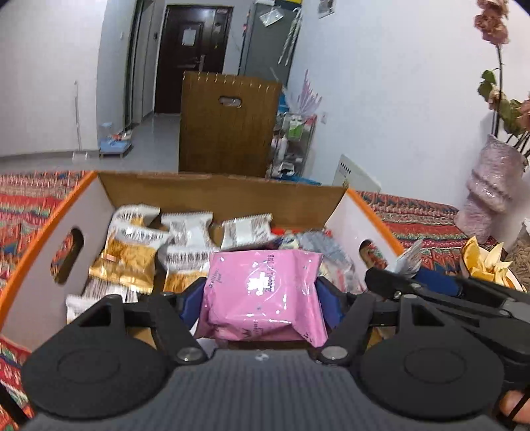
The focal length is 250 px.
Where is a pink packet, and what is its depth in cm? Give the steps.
Position in the image: (263, 292)
Edge pixels: (203, 291), (317, 298)
Size in pixels = √((317 − 203)² + (298 − 291)²) = 114 px
Real size ≈ 6.3 cm
Distance = focal length × real size / size in pixels = 250 × 6.3 / 114 = 13.8 cm
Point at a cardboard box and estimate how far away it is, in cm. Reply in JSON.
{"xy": [215, 191], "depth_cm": 28.9}
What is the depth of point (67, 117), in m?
1.803
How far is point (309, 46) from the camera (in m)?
1.831
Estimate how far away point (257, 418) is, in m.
0.037
